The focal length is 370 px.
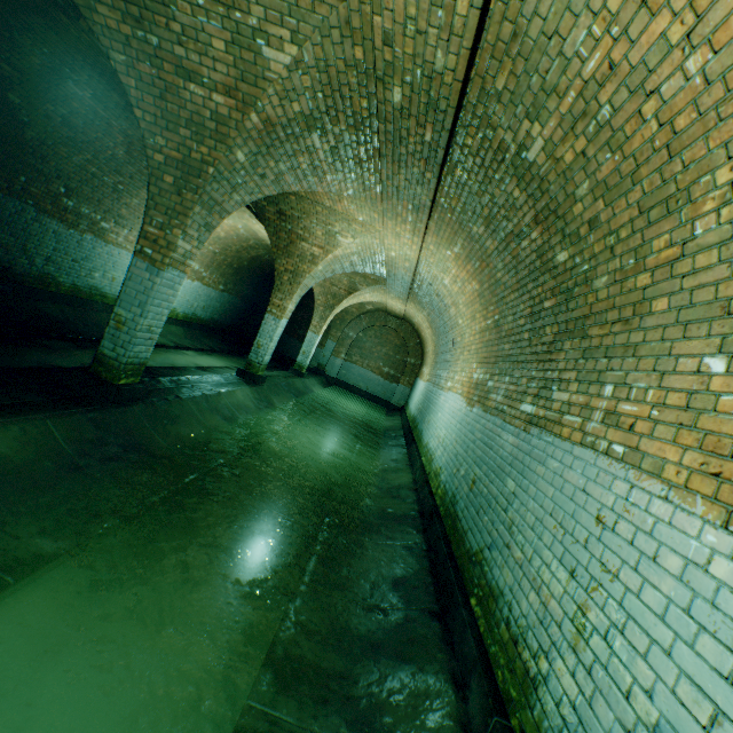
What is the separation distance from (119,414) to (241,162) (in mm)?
3451

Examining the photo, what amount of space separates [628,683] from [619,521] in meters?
0.71

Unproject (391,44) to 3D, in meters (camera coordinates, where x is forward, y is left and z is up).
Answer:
(2.98, -0.20, 2.63)

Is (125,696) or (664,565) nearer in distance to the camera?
(664,565)

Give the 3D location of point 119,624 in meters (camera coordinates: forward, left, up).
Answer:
(2.48, 1.67, -1.75)

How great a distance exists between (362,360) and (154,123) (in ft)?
51.8

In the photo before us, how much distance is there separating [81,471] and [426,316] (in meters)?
11.2

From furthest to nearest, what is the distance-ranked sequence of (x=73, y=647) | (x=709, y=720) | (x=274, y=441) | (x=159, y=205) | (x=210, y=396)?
(x=274, y=441), (x=210, y=396), (x=159, y=205), (x=73, y=647), (x=709, y=720)

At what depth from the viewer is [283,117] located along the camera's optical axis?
13.4 ft

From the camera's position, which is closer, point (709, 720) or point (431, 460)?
point (709, 720)

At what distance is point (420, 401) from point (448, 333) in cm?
345

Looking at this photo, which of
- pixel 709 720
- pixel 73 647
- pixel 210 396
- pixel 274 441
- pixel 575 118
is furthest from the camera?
pixel 274 441

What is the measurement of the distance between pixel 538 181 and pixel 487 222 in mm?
1409

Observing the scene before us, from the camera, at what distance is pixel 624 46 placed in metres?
2.04

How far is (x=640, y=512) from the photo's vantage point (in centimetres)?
187

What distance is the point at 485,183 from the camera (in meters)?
4.19

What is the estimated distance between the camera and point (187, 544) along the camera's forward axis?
3.50 m

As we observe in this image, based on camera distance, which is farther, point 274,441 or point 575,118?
point 274,441

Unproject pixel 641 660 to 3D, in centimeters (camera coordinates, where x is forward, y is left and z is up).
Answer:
(156, -117, -125)

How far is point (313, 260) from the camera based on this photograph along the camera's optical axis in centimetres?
909

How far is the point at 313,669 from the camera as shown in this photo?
2607 millimetres

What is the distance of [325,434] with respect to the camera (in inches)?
380

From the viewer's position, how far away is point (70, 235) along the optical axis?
8594 millimetres
